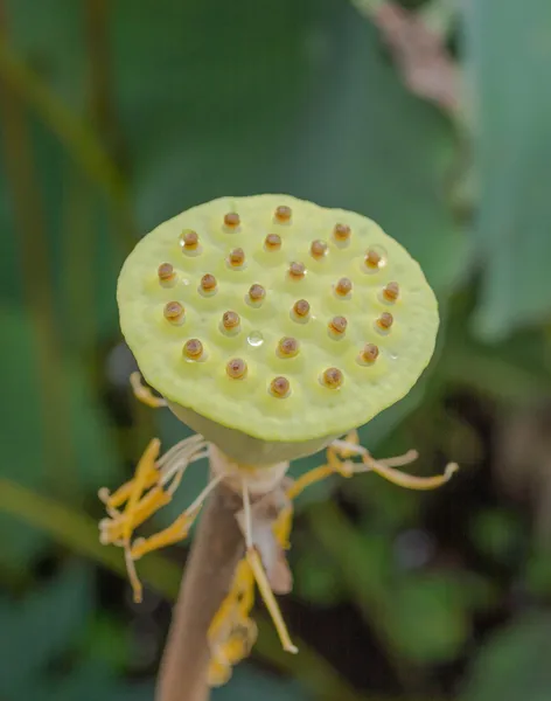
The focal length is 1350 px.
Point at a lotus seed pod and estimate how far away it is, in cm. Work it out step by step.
Pixel: (274, 317)
Opposite edges: (120, 307), (433, 338)
Apparent size = sqrt((433 - 120)^2 + (338 - 307)^2) = 315 px
True size ≈ 5.1 cm
Distance from the camera = focal length * true size / apparent size = 1350 * 5.1 / 315 = 21.9 cm
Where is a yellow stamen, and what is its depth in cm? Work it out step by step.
Pixel: (270, 599)
Opposite edges: (249, 548), (293, 653)
Apparent size = sqrt((293 - 249)^2 + (653 - 548)^2) = 114 px
True size ≈ 2.0 cm
Distance from the camera = focal length * true size / apparent size = 1350 * 2.0 / 114 = 23.7 cm
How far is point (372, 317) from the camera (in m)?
0.225
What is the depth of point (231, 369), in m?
0.210
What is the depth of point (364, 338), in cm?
22.3
